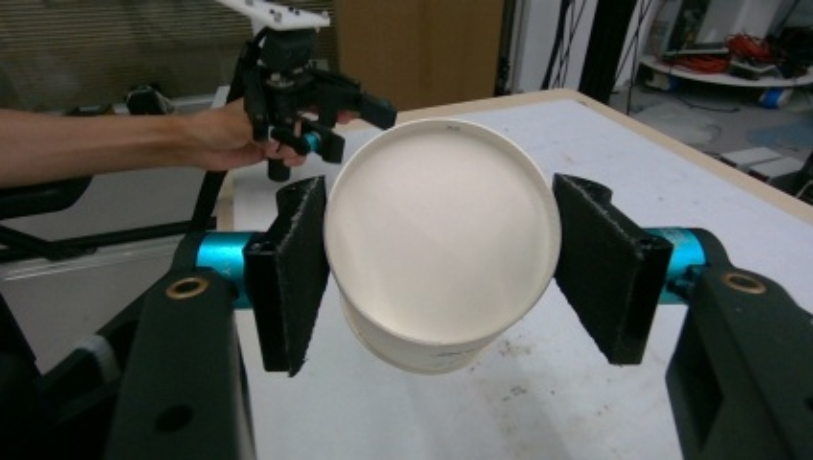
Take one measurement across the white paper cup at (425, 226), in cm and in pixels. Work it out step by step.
Physical span ~ 5.4 cm
Edge pixels: (359, 150), (511, 325)
Apparent span = sqrt((511 - 359)**2 + (325 - 150)**2) = 232 px
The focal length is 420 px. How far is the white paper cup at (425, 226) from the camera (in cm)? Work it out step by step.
Distance from the camera = focal length * physical span / apparent span = 420 * 5.4 / 232 = 9.8 cm
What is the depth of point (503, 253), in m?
0.098
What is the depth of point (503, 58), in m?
2.193
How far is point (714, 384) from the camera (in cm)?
6.6
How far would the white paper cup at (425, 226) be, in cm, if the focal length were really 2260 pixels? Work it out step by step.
Distance from the camera = focal length * physical span / apparent span = 2260 * 5.4 / 232 = 52.6 cm
